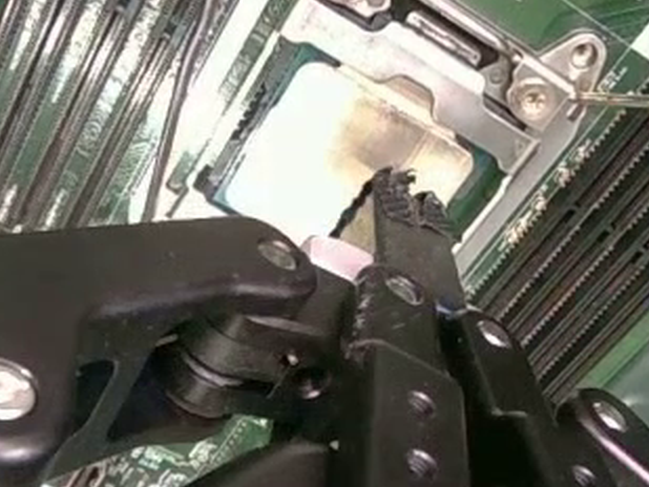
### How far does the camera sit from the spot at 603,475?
Approximately 0.095 metres

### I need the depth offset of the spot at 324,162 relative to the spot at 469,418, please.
Approximately 0.071 metres

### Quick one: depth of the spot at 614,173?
Approximately 0.184 metres

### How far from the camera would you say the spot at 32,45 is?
Approximately 0.171 metres

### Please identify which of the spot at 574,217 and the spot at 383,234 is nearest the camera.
The spot at 383,234

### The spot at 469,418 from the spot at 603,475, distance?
Approximately 0.019 metres

